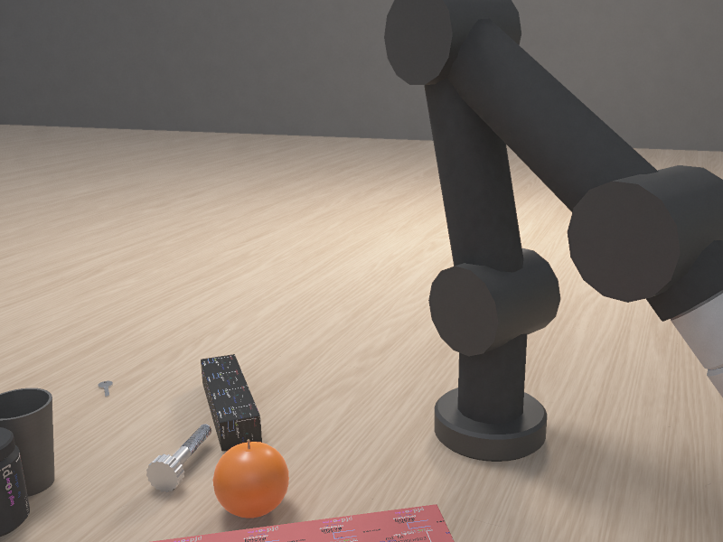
Input: Distance of the bolt at (x=171, y=467) from the lens? No need to be exact.
Output: about 768 mm
Input: How far is the cup at (x=31, y=434) from me, looking through this camera? No need to be exact.
Output: about 755 mm
Input: am i right that the spot at pixel (x=159, y=194) is further from camera than the box at (x=230, y=402)
Output: yes
